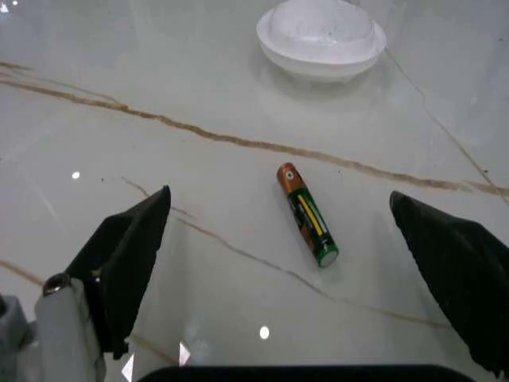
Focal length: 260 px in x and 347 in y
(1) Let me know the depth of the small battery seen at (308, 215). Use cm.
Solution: about 11.5 centimeters
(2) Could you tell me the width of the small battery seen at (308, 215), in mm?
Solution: about 11 millimeters
